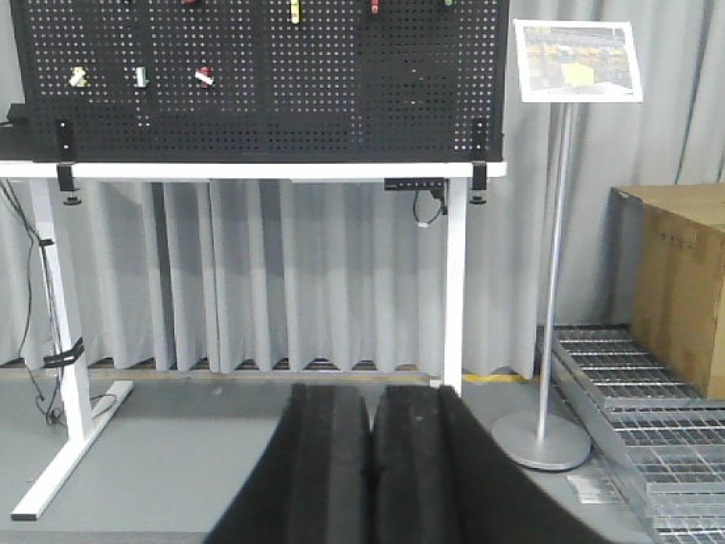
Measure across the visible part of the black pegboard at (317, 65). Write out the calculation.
Real span ≈ 98.1 cm
Edges: (20, 65), (504, 65)
Span in the image = 504 - 20 = 484 px
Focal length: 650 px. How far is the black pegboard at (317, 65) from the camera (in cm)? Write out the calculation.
Distance = focal length * real span / span in the image = 650 * 98.1 / 484 = 131.7 cm
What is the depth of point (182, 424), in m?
1.968
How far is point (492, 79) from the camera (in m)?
1.349
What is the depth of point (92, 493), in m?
1.648
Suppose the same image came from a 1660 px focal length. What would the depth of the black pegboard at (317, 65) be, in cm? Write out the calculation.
Distance = focal length * real span / span in the image = 1660 * 98.1 / 484 = 336.5 cm
